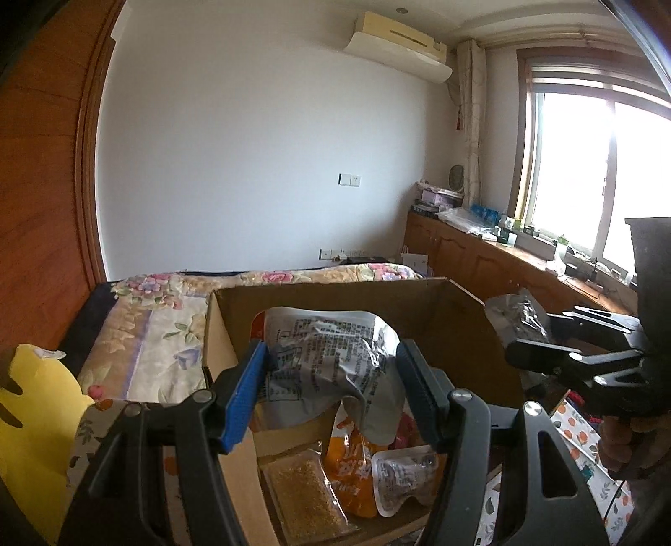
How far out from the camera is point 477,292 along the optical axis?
58.71 inches

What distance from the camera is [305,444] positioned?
0.640 feet

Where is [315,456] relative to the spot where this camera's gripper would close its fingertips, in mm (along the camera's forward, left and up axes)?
(49, 16, -115)

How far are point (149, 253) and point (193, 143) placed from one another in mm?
859

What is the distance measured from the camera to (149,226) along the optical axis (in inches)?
58.37

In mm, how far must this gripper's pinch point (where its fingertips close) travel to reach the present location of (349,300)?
160

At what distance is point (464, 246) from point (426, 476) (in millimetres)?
1671

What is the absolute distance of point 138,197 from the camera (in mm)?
1363

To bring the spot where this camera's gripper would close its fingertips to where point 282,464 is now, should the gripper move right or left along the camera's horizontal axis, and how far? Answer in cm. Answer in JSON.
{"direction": "left", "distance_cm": 4.4}

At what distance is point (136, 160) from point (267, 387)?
6.411 ft

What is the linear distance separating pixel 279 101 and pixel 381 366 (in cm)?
186.4

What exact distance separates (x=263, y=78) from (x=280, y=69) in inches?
5.51

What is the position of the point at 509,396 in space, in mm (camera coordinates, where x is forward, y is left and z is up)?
(227, -206, -139)

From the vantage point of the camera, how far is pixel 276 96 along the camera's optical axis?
140.9 centimetres

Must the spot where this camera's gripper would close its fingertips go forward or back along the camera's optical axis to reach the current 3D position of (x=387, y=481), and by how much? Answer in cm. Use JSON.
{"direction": "forward", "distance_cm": 3.5}

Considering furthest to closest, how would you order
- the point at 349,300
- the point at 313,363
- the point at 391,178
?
the point at 391,178, the point at 349,300, the point at 313,363

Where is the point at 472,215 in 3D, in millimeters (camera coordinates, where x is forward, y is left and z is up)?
(1705, -1043, 476)

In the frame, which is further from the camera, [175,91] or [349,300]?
[175,91]

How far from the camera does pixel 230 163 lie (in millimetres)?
1521

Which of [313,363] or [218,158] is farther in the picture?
[218,158]

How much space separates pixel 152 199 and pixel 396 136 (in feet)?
6.27

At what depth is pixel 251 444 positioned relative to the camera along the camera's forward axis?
196 mm

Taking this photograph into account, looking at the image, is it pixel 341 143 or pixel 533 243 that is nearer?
pixel 533 243

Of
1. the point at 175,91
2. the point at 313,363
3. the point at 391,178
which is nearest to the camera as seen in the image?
the point at 313,363

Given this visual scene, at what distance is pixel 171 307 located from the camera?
0.78 m

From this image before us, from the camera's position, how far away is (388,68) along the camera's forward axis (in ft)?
4.96

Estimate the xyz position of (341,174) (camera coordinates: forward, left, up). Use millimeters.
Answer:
(1821, -54, 773)
